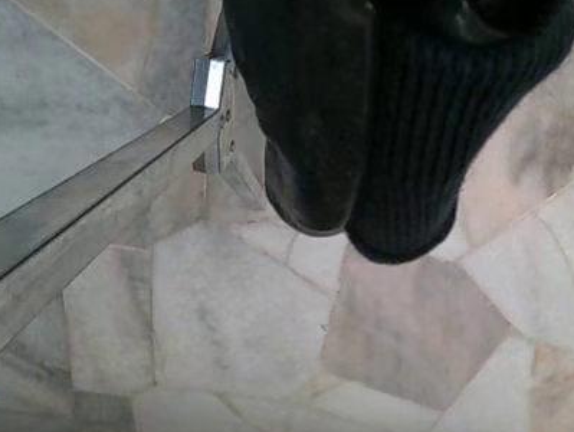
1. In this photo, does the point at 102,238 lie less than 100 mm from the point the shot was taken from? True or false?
False
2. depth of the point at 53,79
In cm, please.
Around 72.6 cm
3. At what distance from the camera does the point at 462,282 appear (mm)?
Around 785 mm
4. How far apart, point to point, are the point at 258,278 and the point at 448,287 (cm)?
Around 26.7 cm
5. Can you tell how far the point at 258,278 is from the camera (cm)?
Around 81.4 cm
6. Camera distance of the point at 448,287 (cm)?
Around 78.9 cm
